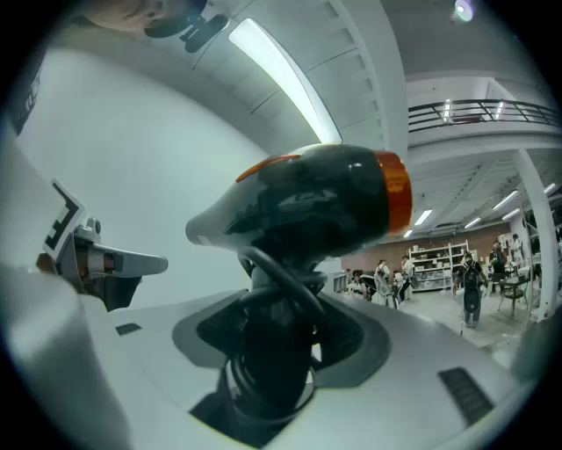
From the surface at (342, 170) to the surface at (192, 126) it is 1.03 m.
Looking through the camera, the surface at (192, 126) is about 0.64 m away.
The camera depth at the surface at (342, 170) is 0.07 m.
distance from the surface at (335, 263) to the surface at (305, 129) is roughly 2.21 m
